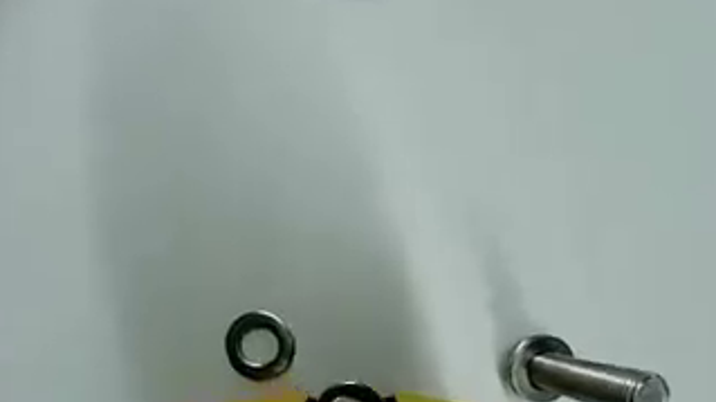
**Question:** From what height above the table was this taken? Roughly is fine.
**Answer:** Approximately 13 cm

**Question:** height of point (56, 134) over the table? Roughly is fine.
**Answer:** Approximately 0 cm

